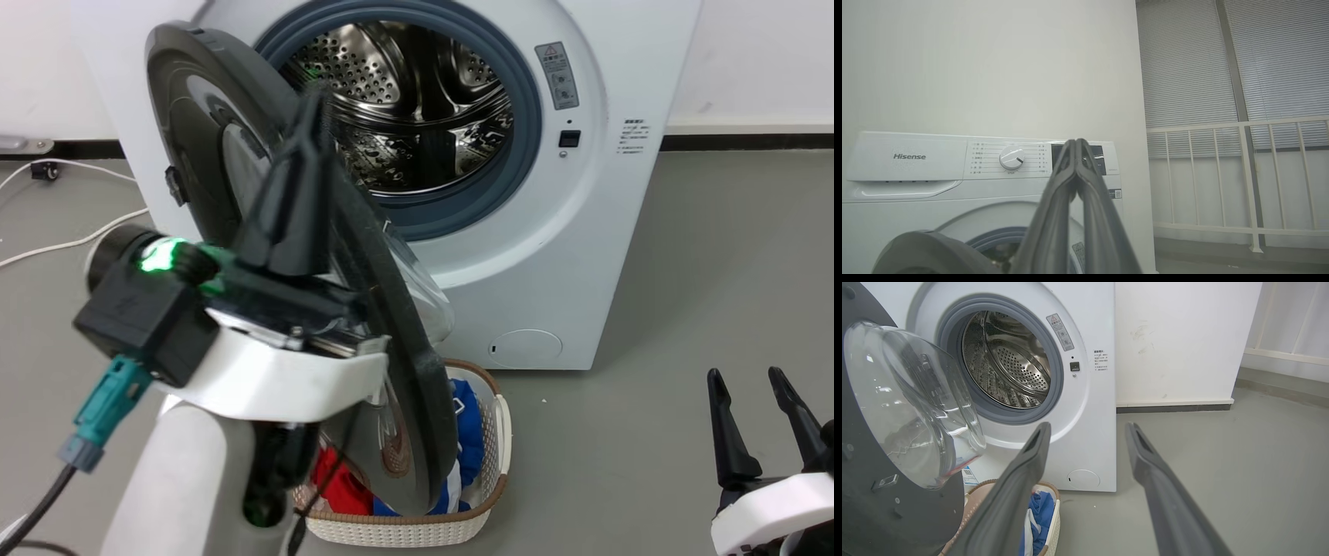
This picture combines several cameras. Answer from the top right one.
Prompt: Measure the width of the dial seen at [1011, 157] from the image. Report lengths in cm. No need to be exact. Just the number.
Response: 6

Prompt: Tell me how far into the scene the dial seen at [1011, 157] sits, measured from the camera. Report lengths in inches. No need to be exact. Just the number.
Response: 17

